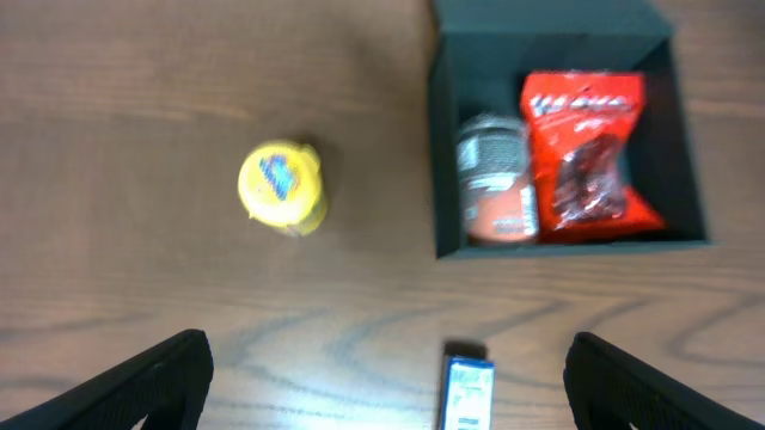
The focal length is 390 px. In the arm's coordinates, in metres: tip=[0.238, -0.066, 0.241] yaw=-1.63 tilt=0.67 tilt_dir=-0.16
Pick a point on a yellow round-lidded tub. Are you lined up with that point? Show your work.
Yellow round-lidded tub: pixel (280, 174)
Where the gripper would land if lowered vertically: (360, 314)
Error right in the picture ≈ -0.059 m
Error up in the picture ≈ 0.096 m
Picture right, in the arm's axes = (cos(yaw), sin(yaw)) = (cos(-1.63), sin(-1.63)) = (-0.059, -0.998)
Picture up, in the arm's axes = (-sin(yaw), cos(yaw)) = (0.998, -0.059)
Move = error right * picture right + error up * picture up = -0.059 * (-0.059, -0.998) + 0.096 * (0.998, -0.059) = (0.099, 0.053) m
Target = tip + move = (0.238, -0.066) + (0.099, 0.053) = (0.337, -0.013) m
Distance to move = sqrt(0.099^2 + 0.053^2) = 0.112 m
Lined up (within 0.02 m)? 0.112 >= 0.02, so no
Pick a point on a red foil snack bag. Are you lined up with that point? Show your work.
Red foil snack bag: pixel (580, 106)
Where the gripper would land if lowered vertically: (360, 314)
Error right in the picture ≈ 0.193 m
Error up in the picture ≈ 0.184 m
Picture right, in the arm's axes = (cos(yaw), sin(yaw)) = (cos(-1.63), sin(-1.63)) = (-0.059, -0.998)
Picture up, in the arm's axes = (-sin(yaw), cos(yaw)) = (0.998, -0.059)
Move = error right * picture right + error up * picture up = 0.193 * (-0.059, -0.998) + 0.184 * (0.998, -0.059) = (0.172, -0.203) m
Target = tip + move = (0.238, -0.066) + (0.172, -0.203) = (0.410, -0.269) m
Distance to move = sqrt(0.172^2 + (-0.203)^2) = 0.266 m
Lined up (within 0.02 m)? 0.266 >= 0.02, so no
